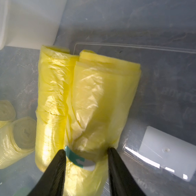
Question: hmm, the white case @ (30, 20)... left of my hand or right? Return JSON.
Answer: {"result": "left"}

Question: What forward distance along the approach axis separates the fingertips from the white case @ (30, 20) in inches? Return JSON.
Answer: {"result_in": 3.0}

